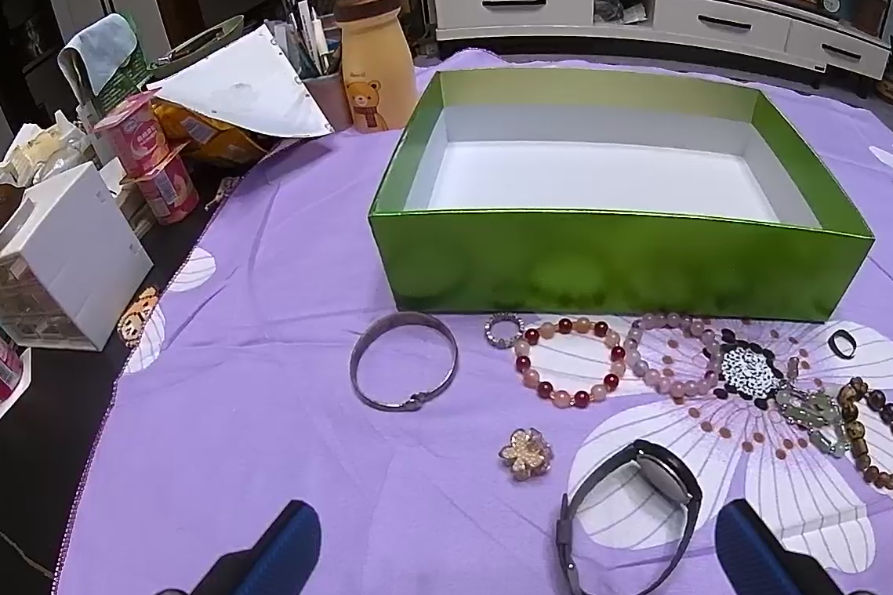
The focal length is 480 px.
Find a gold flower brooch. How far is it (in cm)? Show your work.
Pixel: (526, 453)
Edge pixels: (512, 432), (539, 476)
Size in the image = √((539 - 512)² + (476 - 432)²) = 52 px
Real size ≈ 2.3 cm
Depth = focal length · real size / size in the image = 480 · 2.3 / 52 = 21.2 cm
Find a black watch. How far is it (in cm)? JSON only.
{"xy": [626, 527], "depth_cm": 20.6}
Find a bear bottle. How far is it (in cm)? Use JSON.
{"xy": [375, 64], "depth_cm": 36.7}
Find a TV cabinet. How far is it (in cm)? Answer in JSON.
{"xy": [658, 17], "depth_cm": 145.9}
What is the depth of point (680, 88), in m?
0.34
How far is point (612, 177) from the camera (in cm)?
35.6
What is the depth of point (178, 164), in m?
0.34
